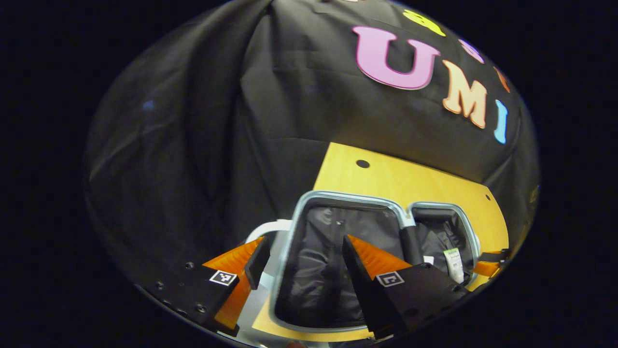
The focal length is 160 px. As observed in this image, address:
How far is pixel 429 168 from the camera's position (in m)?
0.56

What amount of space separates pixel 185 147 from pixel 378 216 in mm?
573

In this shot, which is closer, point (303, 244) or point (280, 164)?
point (303, 244)

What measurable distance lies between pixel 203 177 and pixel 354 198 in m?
0.48

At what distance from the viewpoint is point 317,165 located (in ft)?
2.31

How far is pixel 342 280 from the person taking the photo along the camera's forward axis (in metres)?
0.18

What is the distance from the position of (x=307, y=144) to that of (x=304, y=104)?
0.19 m

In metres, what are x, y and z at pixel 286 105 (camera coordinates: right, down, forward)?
(-0.087, -0.314, 0.538)

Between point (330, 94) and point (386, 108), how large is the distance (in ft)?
0.71

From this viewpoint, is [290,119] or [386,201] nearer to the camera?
[386,201]

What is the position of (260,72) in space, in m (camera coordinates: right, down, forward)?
(-0.180, -0.448, 0.436)

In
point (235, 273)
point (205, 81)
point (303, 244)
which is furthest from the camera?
point (205, 81)

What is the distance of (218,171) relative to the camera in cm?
50.2

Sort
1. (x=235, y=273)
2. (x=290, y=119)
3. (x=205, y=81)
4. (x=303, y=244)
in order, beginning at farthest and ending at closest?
1. (x=290, y=119)
2. (x=205, y=81)
3. (x=303, y=244)
4. (x=235, y=273)

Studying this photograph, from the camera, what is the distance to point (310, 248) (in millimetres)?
233

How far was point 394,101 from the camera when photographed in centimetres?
43.0

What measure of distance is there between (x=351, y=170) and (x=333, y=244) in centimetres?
31.7

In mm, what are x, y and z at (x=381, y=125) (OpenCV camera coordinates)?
(279, -220, 513)

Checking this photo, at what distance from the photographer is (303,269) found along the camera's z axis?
0.656 feet

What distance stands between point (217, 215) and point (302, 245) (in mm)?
450

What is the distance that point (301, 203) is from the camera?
28.9 cm

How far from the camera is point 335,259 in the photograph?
0.703 feet
